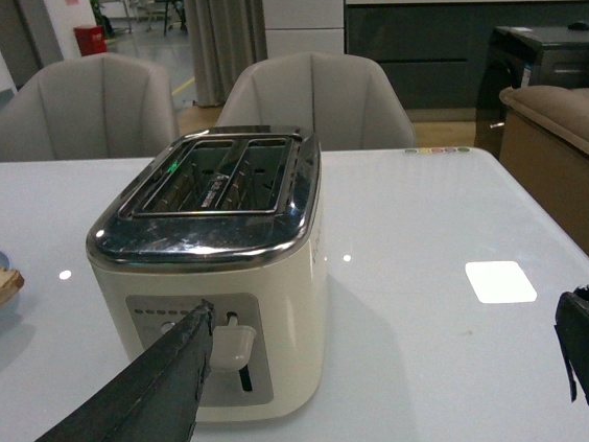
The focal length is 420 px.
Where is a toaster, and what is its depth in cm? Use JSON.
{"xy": [217, 224], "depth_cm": 26.9}
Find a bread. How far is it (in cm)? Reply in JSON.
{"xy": [10, 281], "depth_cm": 44.3}
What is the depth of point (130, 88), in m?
1.000
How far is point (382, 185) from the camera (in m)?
0.742
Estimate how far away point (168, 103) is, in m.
0.993
